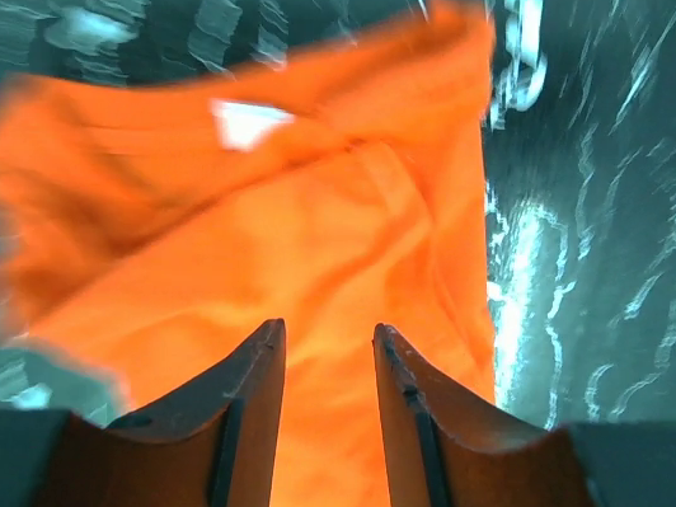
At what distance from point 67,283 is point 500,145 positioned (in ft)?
0.728

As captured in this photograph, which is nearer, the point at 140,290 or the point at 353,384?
the point at 140,290

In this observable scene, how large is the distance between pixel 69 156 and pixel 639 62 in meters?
0.279

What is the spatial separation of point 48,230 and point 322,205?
0.129 m

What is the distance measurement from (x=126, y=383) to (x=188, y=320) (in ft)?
0.161

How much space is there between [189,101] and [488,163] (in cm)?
14.7

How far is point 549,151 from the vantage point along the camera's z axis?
254mm

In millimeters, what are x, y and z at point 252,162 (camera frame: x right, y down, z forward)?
(-41, -43, 235)

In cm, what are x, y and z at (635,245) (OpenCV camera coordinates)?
(16.6, -0.4, 27.5)

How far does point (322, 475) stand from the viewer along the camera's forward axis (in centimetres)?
26.7

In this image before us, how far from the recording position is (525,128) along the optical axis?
0.819 ft

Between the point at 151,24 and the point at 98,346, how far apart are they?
15.1cm

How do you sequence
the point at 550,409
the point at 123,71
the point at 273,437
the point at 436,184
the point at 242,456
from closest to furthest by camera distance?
the point at 242,456 < the point at 273,437 < the point at 123,71 < the point at 436,184 < the point at 550,409

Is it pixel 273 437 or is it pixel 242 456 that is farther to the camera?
pixel 273 437

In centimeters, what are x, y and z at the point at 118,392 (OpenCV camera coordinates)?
(-11.6, 7.3, 25.8)

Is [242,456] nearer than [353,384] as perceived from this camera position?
Yes

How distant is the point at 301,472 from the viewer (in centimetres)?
26.5

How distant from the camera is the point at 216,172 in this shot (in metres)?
0.235

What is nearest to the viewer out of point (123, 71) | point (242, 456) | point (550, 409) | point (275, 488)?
point (242, 456)

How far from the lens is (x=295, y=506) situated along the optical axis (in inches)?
10.79

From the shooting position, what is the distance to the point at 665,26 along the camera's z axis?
245 millimetres

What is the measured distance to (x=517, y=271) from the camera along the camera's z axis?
0.269m

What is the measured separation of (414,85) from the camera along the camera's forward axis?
22.6 cm
